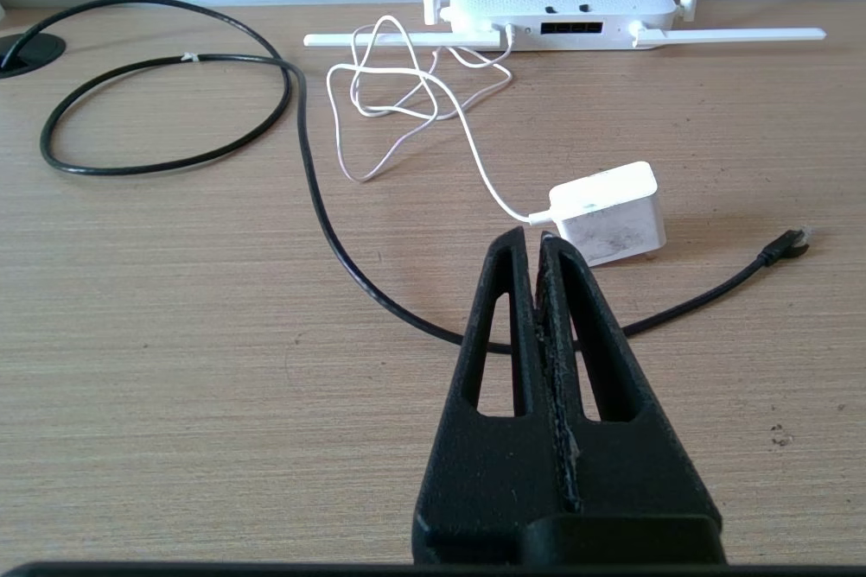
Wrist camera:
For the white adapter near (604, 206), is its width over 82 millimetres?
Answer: no
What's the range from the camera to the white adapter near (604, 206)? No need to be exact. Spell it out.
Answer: three hundred nine millimetres
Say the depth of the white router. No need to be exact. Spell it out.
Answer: four hundred ninety-four millimetres
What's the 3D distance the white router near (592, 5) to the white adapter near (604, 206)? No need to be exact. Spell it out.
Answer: two hundred seventy-four millimetres
